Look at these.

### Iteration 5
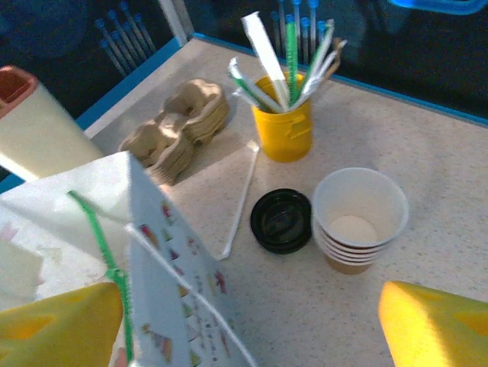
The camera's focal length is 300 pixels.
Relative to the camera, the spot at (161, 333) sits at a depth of one hundred sixty-four millimetres.

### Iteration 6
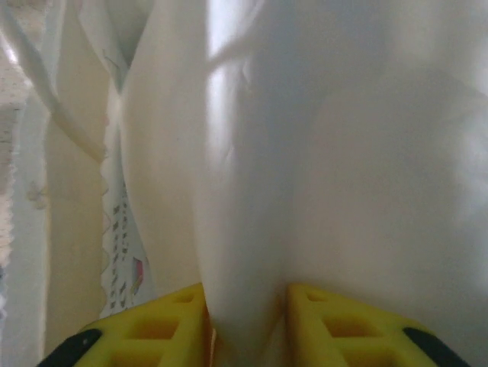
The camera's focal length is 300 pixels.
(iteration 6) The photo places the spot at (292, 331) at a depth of seventy-eight millimetres.
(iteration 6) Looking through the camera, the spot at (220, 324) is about seventy-seven millimetres away.
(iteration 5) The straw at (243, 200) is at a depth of four hundred eighty-nine millimetres.
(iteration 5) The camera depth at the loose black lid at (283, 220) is four hundred twenty-four millimetres.
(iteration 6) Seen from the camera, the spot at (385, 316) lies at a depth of sixty-eight millimetres.
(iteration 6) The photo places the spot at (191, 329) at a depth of sixty-five millimetres.
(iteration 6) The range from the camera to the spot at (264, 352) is eighty millimetres.
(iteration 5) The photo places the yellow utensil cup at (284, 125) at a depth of four hundred thirty-nine millimetres.
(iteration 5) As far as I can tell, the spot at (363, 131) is five hundred fourteen millimetres from the camera.
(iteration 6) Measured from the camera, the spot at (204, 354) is seventy-seven millimetres away.
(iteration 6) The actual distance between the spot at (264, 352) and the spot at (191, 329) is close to twenty-six millimetres.
